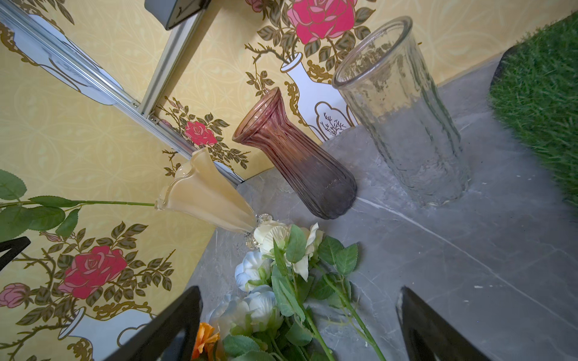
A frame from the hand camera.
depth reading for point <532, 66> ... 9.2 in.
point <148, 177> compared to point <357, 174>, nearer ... Point <357, 174>.
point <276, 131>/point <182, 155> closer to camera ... Point <276, 131>.
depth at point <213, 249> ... 25.4 in.
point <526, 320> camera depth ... 6.5 in.
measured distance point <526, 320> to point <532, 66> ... 10.0 in.
